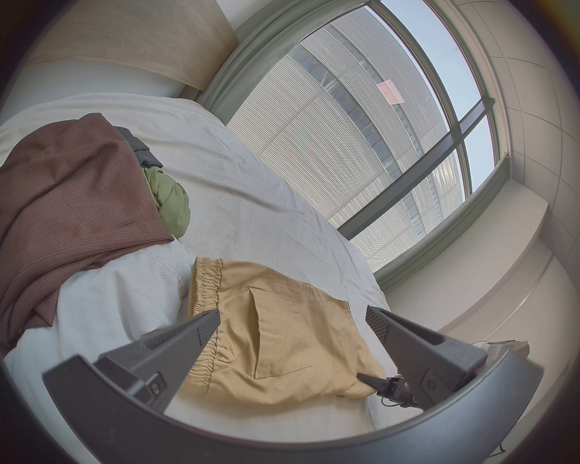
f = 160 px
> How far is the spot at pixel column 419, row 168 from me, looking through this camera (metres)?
Depth: 1.118 metres.
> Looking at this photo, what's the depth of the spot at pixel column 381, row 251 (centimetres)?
Roughly 160.9 centimetres.
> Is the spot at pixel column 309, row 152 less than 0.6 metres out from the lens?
no
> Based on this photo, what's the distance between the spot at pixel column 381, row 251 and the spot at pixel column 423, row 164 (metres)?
Estimated: 1.005 metres.
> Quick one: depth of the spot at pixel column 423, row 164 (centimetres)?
That's 109.6 centimetres.
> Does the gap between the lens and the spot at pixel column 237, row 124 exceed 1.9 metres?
no
